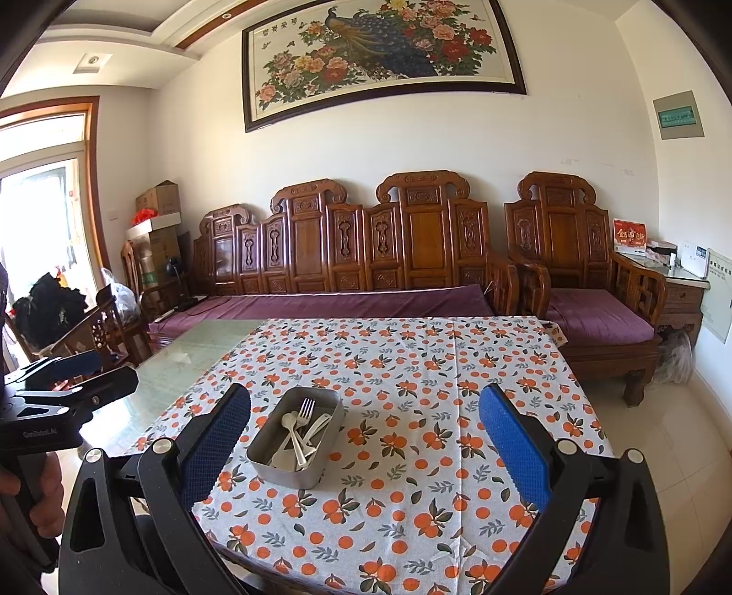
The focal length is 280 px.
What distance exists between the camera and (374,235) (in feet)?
5.133

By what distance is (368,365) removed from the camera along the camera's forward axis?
0.712 meters

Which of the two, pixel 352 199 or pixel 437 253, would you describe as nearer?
pixel 437 253

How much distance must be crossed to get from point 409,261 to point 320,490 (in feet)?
4.324

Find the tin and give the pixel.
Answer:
(293, 467)

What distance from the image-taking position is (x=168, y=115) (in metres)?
1.615

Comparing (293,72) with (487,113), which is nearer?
(487,113)

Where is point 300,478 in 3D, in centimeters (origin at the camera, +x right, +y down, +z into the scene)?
(-9.7, 25.9, 36.7)

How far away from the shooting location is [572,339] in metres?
0.837

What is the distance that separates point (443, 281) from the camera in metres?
1.499

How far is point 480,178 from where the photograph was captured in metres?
1.367

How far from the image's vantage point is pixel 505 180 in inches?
52.26

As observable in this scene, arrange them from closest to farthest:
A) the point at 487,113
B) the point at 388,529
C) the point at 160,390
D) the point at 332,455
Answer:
1. the point at 388,529
2. the point at 332,455
3. the point at 160,390
4. the point at 487,113

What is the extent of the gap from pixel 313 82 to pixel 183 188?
4.525 feet

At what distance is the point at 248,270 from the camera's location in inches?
72.07

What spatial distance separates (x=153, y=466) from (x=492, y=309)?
4.426 ft

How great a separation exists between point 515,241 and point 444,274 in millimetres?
448

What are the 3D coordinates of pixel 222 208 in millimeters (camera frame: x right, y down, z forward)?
(-1048, -741, 1797)
